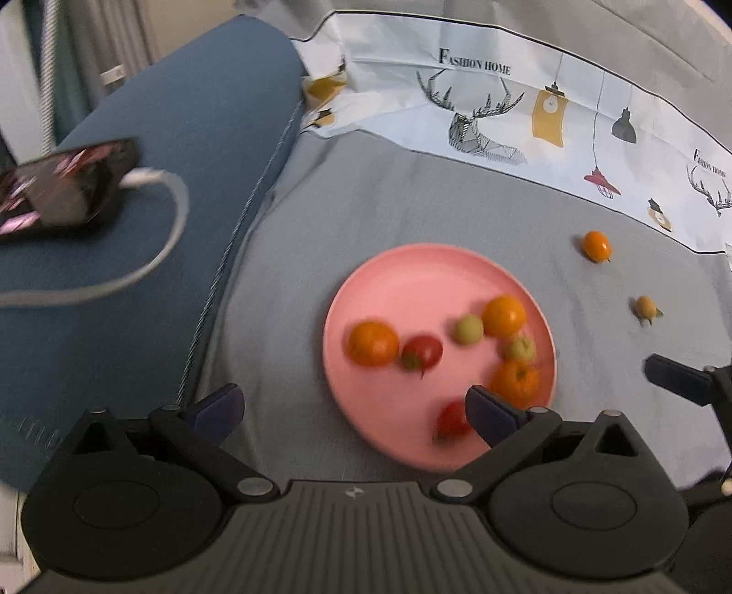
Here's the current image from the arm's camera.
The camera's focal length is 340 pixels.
What's the distance from my viewpoint to the spot at pixel <556, 95>? A rough figure will do.
Answer:
17 inches
Which one is closer to the lens, the smaller yellowish fruit at <645, 306> or the red tomato at <451, 423>, in this image?
Answer:
the red tomato
Estimate the distance from the camera to the orange kumquat at <596, 246>. A rough figure will do.
Answer:
13 inches
How much more remote from the camera is the spot at pixel <126, 62> than the grey cloth at <412, 197>? A rough figure will do.
Answer:
5 inches
Let me know the depth of the spot at pixel <422, 187>. A rough figure will do.
Answer:
15 inches
What's the z-distance of the spot at pixel <498, 92> from the camera? A rough figure will do.
Answer:
18 inches
